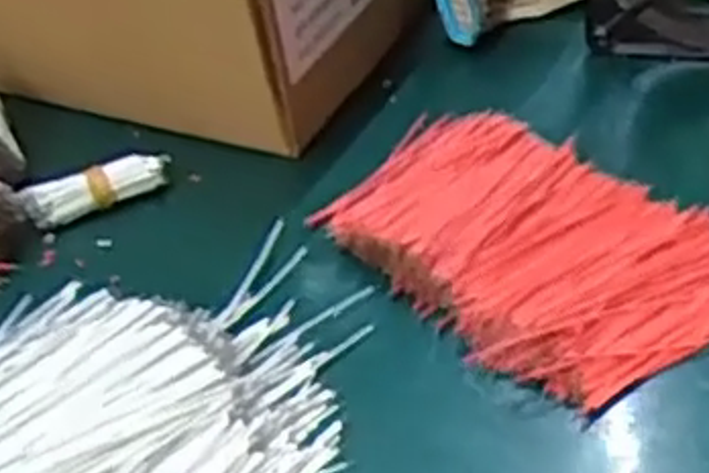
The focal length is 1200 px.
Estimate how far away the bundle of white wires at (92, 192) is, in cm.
45.8
